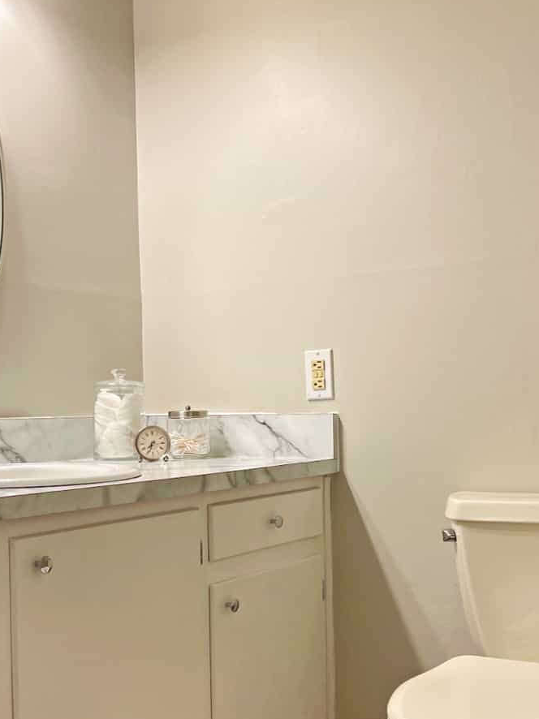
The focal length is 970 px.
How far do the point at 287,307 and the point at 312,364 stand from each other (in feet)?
0.52

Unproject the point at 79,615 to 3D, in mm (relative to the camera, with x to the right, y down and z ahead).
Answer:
(-318, 429, 1588)

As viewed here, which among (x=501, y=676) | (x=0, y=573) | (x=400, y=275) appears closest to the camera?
(x=0, y=573)

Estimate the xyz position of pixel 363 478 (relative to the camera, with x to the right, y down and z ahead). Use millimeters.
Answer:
(227, 288, 2328)

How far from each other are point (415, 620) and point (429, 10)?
1.40 meters

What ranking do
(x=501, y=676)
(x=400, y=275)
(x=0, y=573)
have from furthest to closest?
(x=400, y=275) → (x=501, y=676) → (x=0, y=573)

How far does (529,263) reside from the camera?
212 cm

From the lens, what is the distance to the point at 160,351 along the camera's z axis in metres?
2.67

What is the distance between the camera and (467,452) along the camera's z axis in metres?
2.18

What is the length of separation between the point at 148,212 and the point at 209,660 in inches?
51.2

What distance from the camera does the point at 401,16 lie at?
2320mm

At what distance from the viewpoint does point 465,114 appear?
2224 millimetres

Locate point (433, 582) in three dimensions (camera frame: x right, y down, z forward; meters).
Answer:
(0.38, 0.52, 2.21)

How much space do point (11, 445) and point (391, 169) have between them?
3.59 feet

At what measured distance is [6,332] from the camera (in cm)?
230

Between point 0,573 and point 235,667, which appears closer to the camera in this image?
point 0,573

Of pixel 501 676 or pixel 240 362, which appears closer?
pixel 501 676

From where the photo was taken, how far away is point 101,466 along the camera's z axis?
207 cm

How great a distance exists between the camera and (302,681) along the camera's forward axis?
2.21 metres

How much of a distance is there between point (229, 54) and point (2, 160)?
0.65m

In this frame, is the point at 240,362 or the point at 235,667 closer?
the point at 235,667

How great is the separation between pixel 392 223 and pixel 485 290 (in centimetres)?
28

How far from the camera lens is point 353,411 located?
7.67 feet
